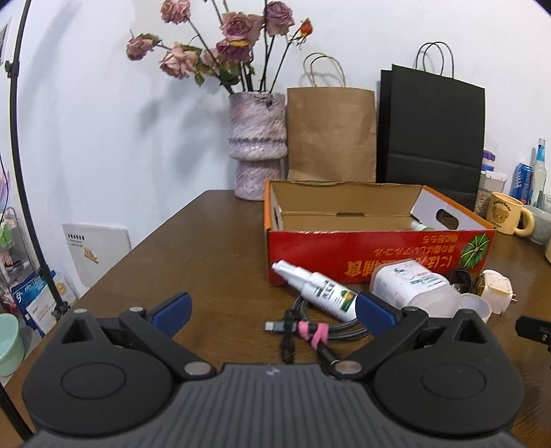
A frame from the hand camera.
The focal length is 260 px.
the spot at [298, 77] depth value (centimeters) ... 54.6
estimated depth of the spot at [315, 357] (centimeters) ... 19.4
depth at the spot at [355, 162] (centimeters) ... 53.8
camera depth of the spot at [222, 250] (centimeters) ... 36.7
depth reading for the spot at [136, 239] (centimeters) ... 81.3
